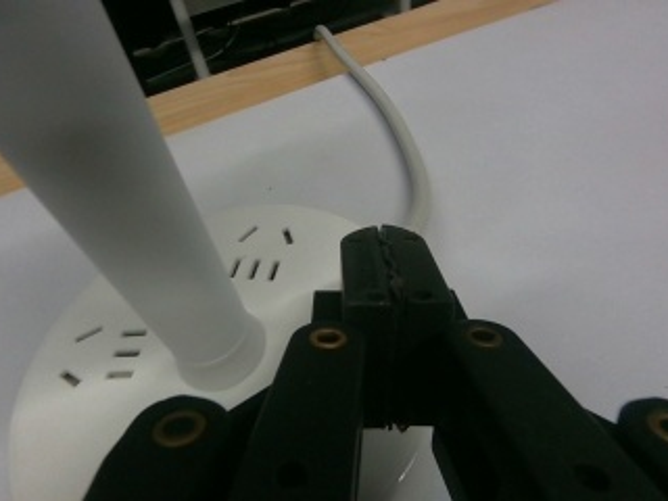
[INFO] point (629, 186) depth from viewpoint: 0.181 metres.
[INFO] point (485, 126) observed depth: 0.219 metres.
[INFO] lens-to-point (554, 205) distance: 0.180 metres.
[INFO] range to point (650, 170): 0.185 metres.
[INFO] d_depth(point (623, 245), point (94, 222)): 0.089 metres.
